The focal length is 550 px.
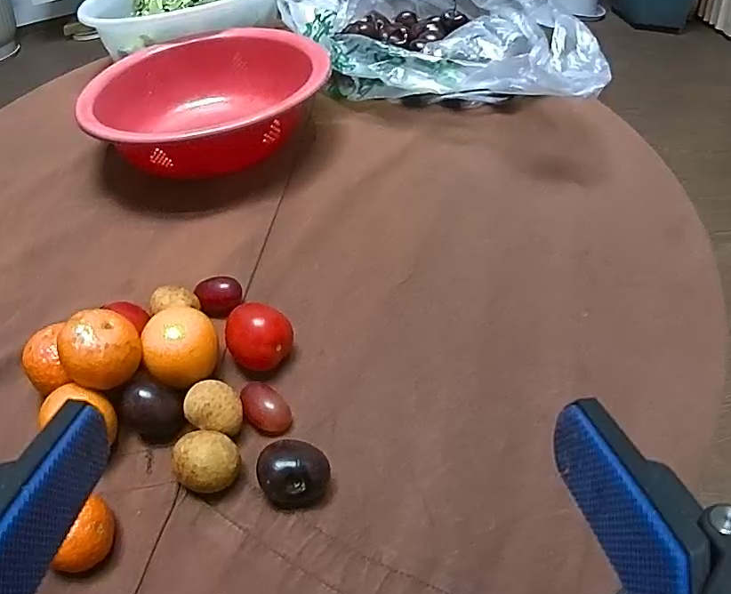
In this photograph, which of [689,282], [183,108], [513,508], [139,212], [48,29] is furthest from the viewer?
[48,29]

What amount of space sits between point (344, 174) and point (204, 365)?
7.31 inches

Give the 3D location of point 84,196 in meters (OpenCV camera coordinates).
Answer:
(-0.208, -0.072, 0.361)

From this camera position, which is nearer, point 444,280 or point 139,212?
point 444,280

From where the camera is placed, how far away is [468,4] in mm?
470

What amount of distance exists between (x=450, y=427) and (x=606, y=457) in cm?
15.1

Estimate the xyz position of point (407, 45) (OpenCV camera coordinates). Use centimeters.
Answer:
(4.0, -22.3, 45.0)

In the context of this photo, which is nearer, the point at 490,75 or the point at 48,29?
the point at 490,75

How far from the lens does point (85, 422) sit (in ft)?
0.322

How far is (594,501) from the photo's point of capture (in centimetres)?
9.3

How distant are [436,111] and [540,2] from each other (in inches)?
5.08

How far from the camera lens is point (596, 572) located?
0.187 m

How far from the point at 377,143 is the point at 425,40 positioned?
0.128 m

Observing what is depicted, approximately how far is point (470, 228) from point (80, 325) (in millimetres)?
228

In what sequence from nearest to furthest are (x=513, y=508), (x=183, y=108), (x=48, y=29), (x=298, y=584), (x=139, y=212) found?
(x=298, y=584) → (x=513, y=508) → (x=139, y=212) → (x=183, y=108) → (x=48, y=29)

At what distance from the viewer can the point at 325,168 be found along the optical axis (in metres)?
0.376

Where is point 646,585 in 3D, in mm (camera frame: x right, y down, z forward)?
(46, 47, 71)

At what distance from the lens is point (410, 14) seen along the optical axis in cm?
48.6

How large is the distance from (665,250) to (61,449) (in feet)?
1.121

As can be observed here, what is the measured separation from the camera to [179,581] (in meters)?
0.187

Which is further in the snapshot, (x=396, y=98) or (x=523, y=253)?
(x=396, y=98)

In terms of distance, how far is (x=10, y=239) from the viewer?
32.9cm

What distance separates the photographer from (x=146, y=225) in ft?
1.102
